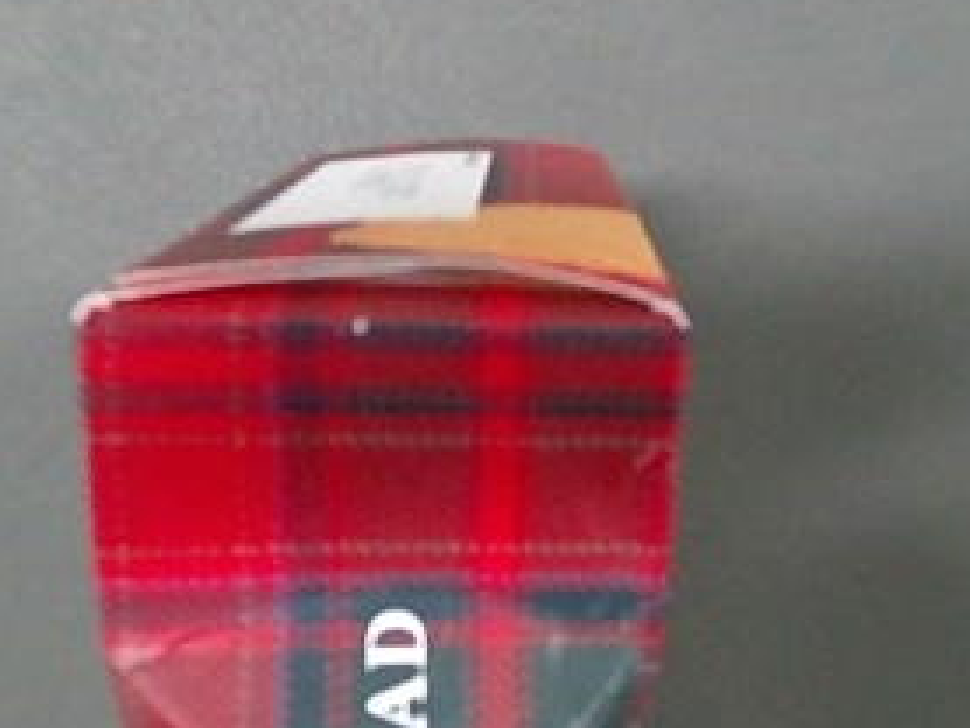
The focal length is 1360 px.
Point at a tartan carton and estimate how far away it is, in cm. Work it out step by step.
Location: (383, 404)
Endpoints: (116, 694), (657, 659)
Size in pixels = sqrt((657 - 116)**2 + (694 - 659)**2) = 542 px
Physical size ~ 3.5 cm
Depth = focal length * physical size / size in pixels = 1360 * 3.5 / 542 = 8.8 cm
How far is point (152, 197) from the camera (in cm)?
25.3
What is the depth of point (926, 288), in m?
0.255
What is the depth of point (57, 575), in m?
0.266
